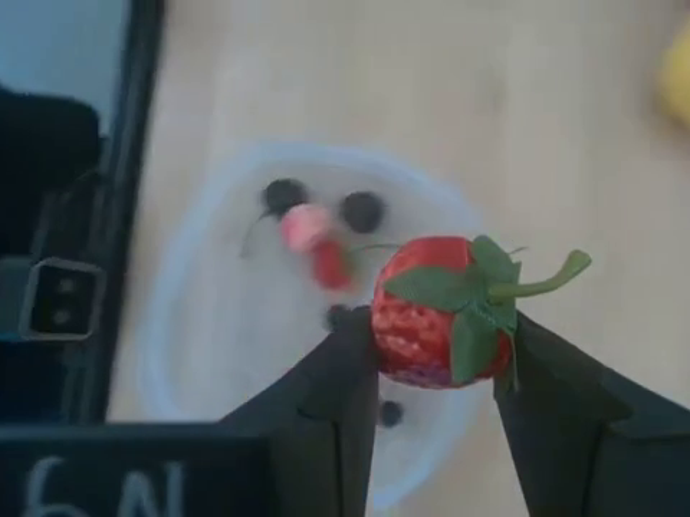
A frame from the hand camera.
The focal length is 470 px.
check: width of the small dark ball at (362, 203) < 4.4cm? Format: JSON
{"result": true}
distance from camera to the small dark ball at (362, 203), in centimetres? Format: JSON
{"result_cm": 25.2}
